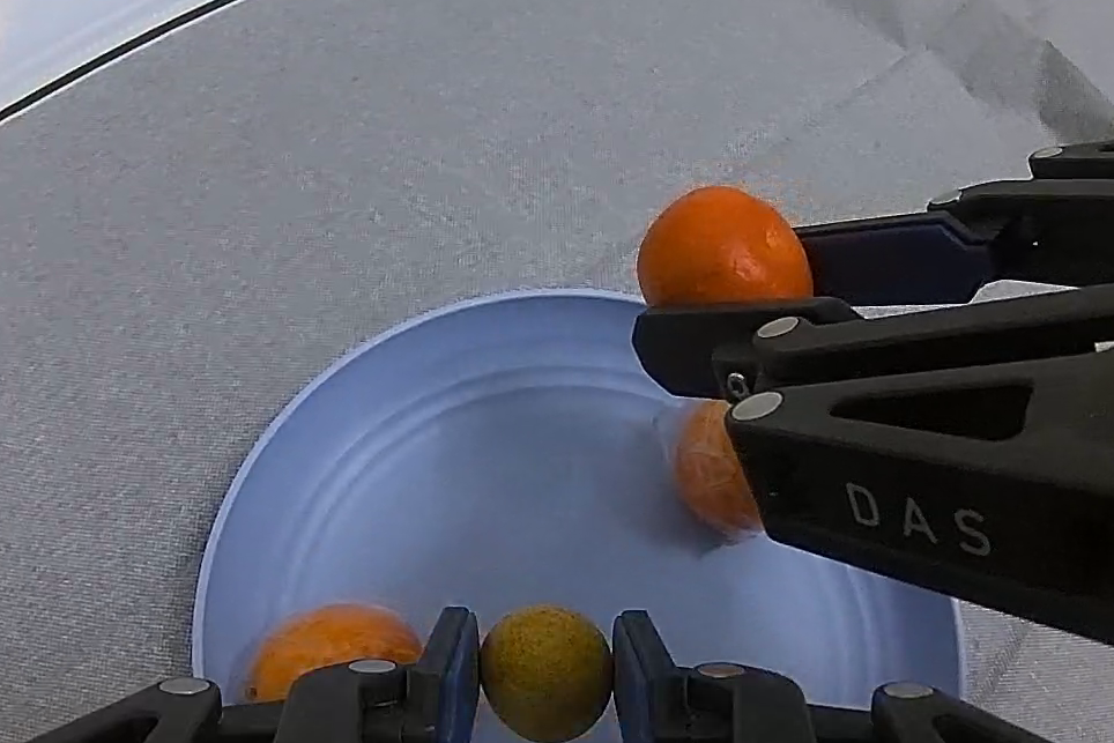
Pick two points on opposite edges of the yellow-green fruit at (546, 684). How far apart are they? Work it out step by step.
True size ≈ 2.3 cm
Endpoints: (546, 606), (546, 742)
Size in pixels = 742 - 606 = 136 px
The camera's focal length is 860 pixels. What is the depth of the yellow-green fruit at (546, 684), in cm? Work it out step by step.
Depth = focal length · true size / size in pixels = 860 · 2.3 / 136 = 14.5 cm
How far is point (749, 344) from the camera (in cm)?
14.5
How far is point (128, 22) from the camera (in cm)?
31.0
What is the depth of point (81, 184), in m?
0.268
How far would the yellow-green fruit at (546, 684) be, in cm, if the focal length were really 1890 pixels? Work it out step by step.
Depth = focal length · true size / size in pixels = 1890 · 2.3 / 136 = 32.0 cm
